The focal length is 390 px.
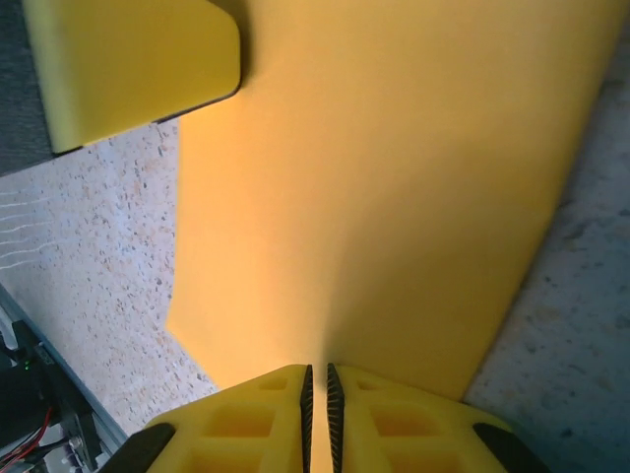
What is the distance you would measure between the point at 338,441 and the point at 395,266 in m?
0.04

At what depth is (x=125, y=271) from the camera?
0.17 meters

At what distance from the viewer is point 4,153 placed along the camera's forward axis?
60 millimetres

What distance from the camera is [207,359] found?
13.8cm

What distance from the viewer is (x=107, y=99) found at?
0.210 ft

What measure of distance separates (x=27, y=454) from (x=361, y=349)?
42.6cm

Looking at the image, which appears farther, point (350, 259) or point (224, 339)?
point (224, 339)

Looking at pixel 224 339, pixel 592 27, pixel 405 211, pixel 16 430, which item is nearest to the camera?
pixel 592 27

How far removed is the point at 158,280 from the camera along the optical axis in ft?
0.49

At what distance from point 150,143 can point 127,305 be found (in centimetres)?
9.1

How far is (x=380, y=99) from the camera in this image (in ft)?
0.22

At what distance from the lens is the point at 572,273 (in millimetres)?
54

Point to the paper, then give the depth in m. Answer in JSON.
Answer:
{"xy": [394, 168], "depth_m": 0.068}

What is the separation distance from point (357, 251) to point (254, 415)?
0.04 metres

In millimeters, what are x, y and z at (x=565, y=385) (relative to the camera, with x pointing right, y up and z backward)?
(38, -22, -58)

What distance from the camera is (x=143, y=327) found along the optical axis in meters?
0.17

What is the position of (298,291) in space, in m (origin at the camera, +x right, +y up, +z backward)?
(-0.004, -0.012, -0.093)
